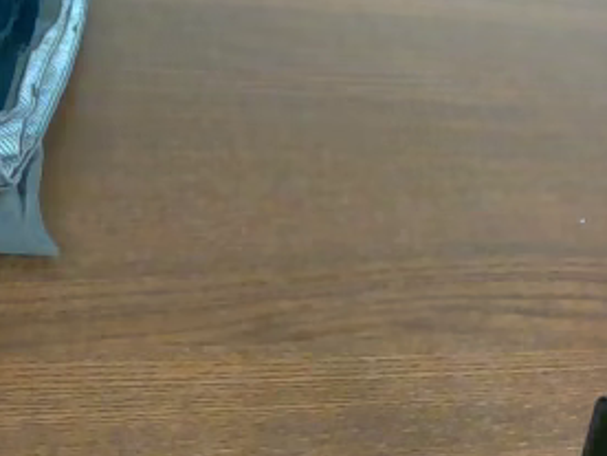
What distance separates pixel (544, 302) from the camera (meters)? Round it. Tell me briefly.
Pixel (544, 302) has a depth from the camera of 0.34 m.
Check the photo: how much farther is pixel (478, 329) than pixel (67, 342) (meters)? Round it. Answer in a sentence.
Compared with pixel (67, 342), pixel (478, 329) is farther from the lens by 0.05 m.
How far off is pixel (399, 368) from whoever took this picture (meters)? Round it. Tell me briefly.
The picture puts pixel (399, 368) at a depth of 0.30 m.
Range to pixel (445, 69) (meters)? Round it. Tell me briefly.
In camera coordinates, pixel (445, 69) has a depth of 0.47 m.
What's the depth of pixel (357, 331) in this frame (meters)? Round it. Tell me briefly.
Pixel (357, 331) is at a depth of 0.30 m.
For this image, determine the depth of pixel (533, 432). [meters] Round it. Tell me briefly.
Looking through the camera, pixel (533, 432) is about 0.29 m away.
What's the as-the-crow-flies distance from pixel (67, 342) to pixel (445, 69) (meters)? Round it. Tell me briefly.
From pixel (67, 342) to pixel (445, 69) it is 0.31 m.
